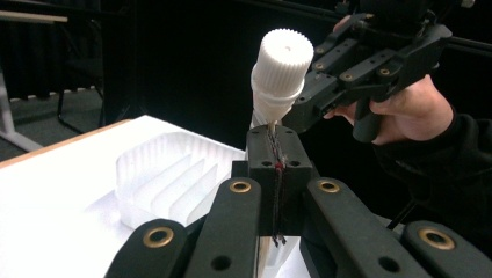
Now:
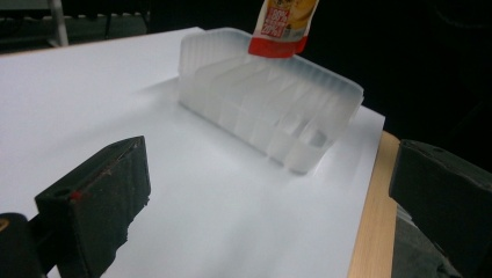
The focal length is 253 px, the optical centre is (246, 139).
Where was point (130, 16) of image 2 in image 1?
[85, 91]
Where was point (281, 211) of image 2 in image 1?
out of view
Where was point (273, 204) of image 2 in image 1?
out of view
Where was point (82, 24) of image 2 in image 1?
[32, 105]
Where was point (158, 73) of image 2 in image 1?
[99, 185]
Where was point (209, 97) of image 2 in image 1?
[151, 219]
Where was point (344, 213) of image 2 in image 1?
out of view
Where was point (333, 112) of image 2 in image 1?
hidden
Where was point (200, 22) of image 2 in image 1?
[154, 96]
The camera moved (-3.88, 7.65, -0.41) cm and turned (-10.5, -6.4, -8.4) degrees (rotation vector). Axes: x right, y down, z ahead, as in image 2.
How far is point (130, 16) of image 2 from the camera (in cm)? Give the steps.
Same point in image 1: (85, 91)
Lens distortion: small
With the camera's turn undone = (85, 91) rotated by (10.5, 6.4, 8.4) degrees = (126, 24)
Shift in y = 24 - 16 = 8 px, too small to triangulate
Depth ~ 230.9 cm
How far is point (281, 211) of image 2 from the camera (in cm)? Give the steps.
Same point in image 1: out of view, so can't triangulate
Depth ~ 26.6 cm
